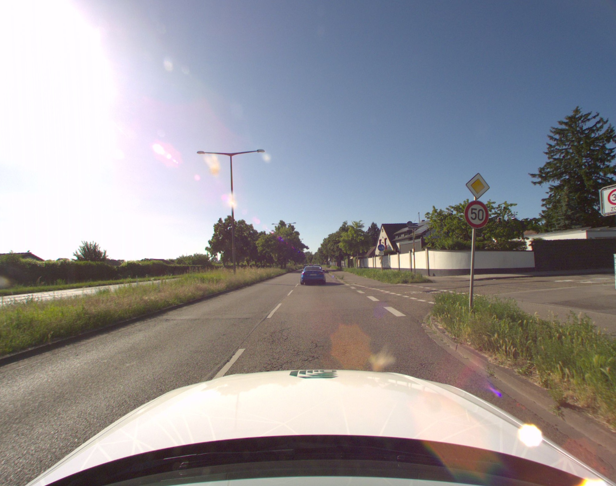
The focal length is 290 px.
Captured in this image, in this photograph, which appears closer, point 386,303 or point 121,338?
point 121,338

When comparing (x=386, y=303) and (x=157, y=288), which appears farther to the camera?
(x=157, y=288)

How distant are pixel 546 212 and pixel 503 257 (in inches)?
1621

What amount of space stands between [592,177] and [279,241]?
49850 mm

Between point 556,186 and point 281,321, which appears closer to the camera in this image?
point 281,321

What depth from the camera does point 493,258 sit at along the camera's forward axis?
18.0 m

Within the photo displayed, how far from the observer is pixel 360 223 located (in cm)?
3904

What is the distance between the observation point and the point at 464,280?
1605cm

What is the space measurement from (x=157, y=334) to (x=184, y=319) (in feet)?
5.89

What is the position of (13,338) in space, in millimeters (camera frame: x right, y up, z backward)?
(-5462, -1749, -5239)

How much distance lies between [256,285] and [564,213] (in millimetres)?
41930

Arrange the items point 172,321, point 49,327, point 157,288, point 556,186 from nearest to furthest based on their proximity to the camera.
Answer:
point 49,327 < point 172,321 < point 157,288 < point 556,186

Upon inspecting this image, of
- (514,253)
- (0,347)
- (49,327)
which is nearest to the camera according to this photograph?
(0,347)

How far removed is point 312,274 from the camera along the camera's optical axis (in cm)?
2031

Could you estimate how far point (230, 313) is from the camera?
28.5ft

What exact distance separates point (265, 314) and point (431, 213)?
1871 cm

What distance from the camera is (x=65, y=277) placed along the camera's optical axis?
3193 cm

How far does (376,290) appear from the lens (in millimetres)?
14349

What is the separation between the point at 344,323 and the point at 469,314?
273cm

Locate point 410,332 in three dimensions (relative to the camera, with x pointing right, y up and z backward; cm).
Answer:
(211, -184, -582)

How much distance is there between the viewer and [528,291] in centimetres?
1012

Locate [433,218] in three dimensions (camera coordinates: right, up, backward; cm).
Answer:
(984, 188, -2270)

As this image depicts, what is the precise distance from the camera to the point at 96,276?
36686 mm
